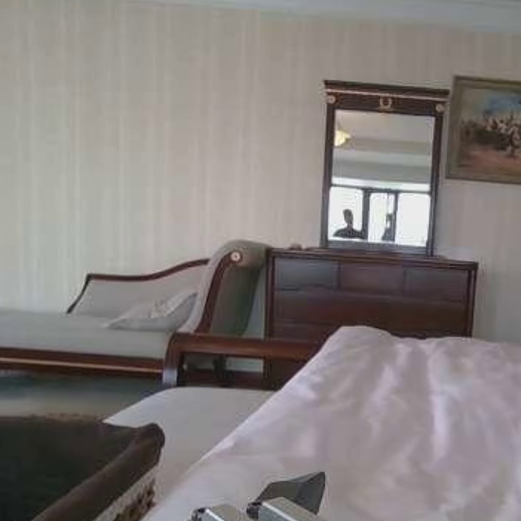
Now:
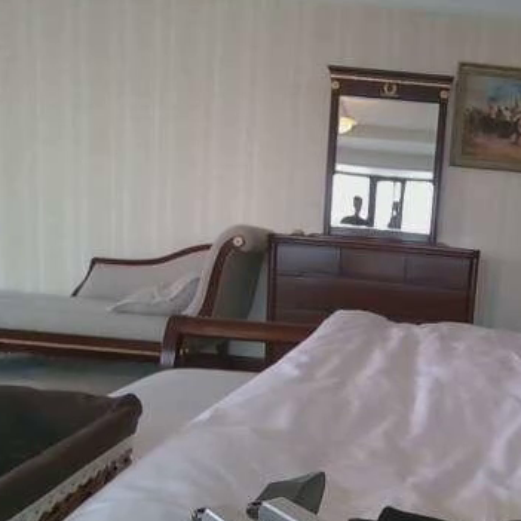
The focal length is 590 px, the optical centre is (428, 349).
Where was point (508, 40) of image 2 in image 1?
[502, 54]
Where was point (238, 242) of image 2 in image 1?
[235, 257]
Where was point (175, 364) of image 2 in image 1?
[178, 382]
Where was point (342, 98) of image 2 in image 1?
[337, 112]
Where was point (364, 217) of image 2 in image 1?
[358, 229]
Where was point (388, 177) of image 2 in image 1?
[382, 189]
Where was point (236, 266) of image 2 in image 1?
[234, 281]
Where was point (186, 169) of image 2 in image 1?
[181, 184]
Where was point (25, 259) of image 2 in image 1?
[19, 275]
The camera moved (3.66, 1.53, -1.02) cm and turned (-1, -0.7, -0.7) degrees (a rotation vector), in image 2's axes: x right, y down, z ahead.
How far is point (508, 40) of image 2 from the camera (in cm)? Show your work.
In image 1: (502, 54)
Lens distortion: small
Without the rotation = (502, 54) rotated by (1, 0.7, 0.7) degrees = (514, 41)
Disparity in x = 514 - 508 = 6 px, too small to triangulate
Depth by eye: about 350.4 cm
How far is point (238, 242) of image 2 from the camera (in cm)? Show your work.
In image 1: (235, 257)
Lens distortion: small
Without the rotation = (235, 257) rotated by (1, 0.7, 0.7) degrees = (244, 244)
Disparity in x = 244 - 238 = 6 px, too small to triangulate
Depth by eye: about 292.4 cm
